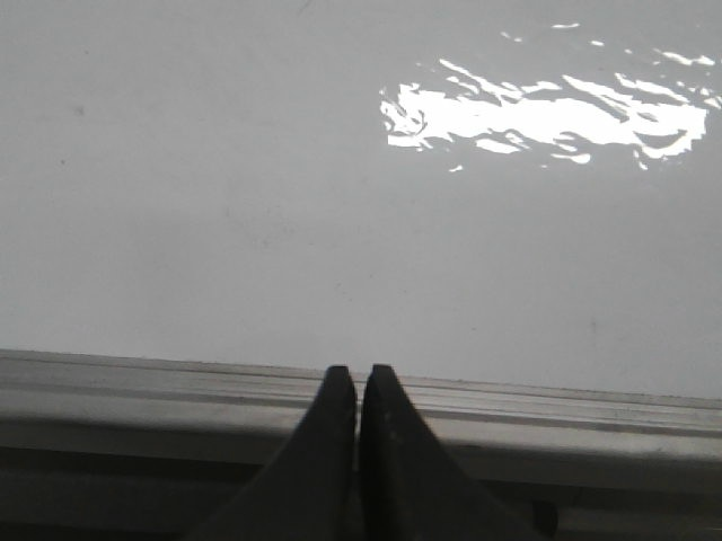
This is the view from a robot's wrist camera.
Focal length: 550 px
Which is nearest the camera out of the point at (345, 149) and the point at (524, 413)? -> the point at (524, 413)
From the camera, how far is the point at (25, 54)? [mm] No need to be exact. Say it as you would aloud. -> one hundred eighty millimetres
Depth reading at the point at (460, 436)? [mm] No need to be exact. Say it as you would aloud. -> one hundred forty-five millimetres
